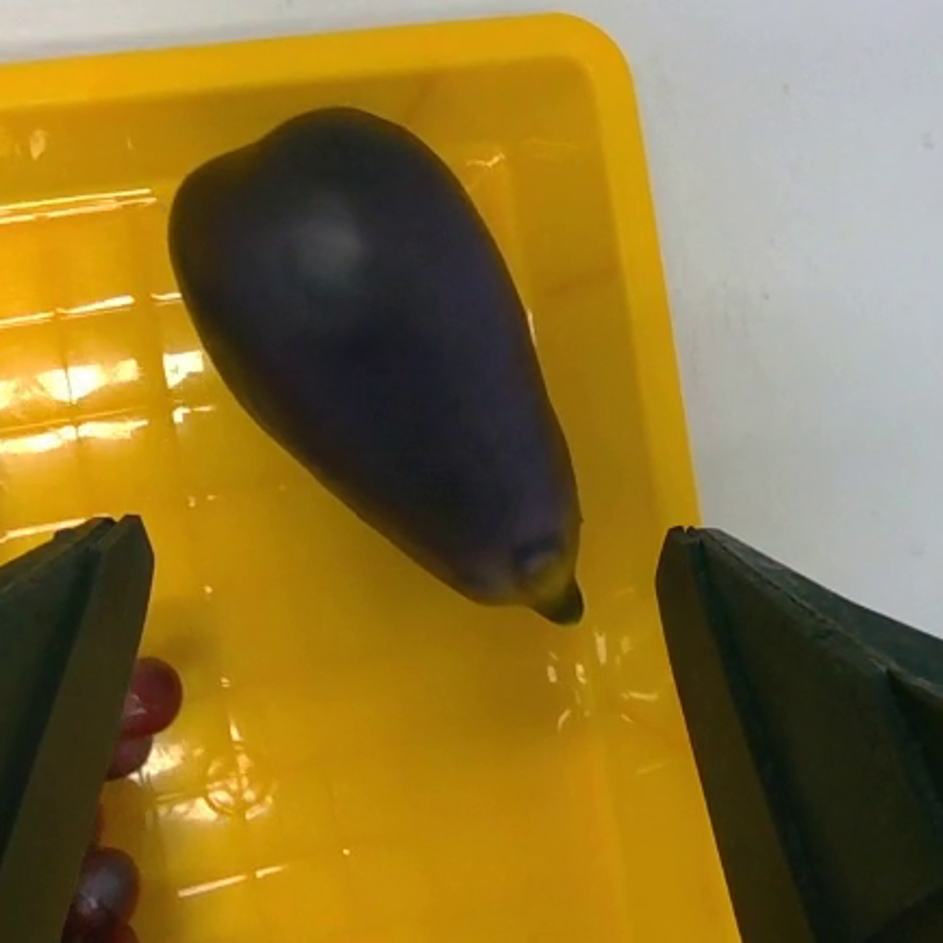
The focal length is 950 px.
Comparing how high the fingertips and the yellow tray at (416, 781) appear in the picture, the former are higher.
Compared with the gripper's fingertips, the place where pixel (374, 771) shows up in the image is lower.
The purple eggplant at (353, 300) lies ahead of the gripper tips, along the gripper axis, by 7.0 cm.
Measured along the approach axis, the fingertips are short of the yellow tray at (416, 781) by 1.6 cm.
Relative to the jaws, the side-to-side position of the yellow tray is 0.2 cm right.
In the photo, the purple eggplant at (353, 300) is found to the left of the gripper.
